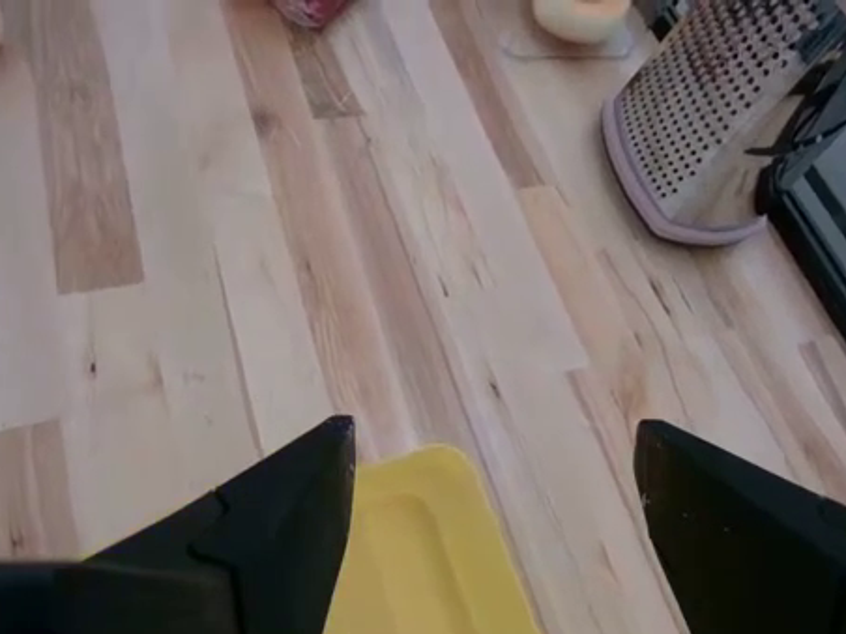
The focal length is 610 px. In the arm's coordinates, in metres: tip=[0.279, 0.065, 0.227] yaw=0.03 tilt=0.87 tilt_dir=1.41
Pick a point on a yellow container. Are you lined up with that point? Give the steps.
Yellow container: at (429, 614)
Going straight down, the gripper lands at: (358, 585)
Offset right in the image ≈ 0.038 m
Offset up in the image ≈ -0.013 m
Image right, in the arm's axes = (cos(yaw), sin(yaw)) = (cos(0.03), sin(0.03)) = (1.000, 0.030)
Image up, in the arm's axes = (-sin(yaw), cos(yaw)) = (-0.030, 1.000)
Move = offset right × image right + offset up × image up = 0.038 × (1.000, 0.030) + (-0.013) × (-0.030, 1.000) = (0.038, -0.012) m
New position = tip + move = (0.279, 0.065) + (0.038, -0.012) = (0.317, 0.053) m
Length of the move = √(0.038² + (-0.012)²) = 0.040 m
Lined up (within 0.02 m)? 0.040 ≥ 0.02, so no
